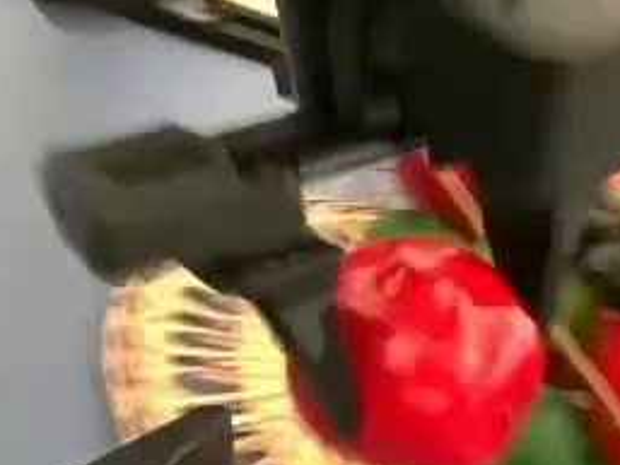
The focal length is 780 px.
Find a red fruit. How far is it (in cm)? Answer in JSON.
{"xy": [445, 340], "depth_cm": 21.2}
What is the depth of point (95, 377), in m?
0.360
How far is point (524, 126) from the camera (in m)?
0.165
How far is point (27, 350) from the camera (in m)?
0.353
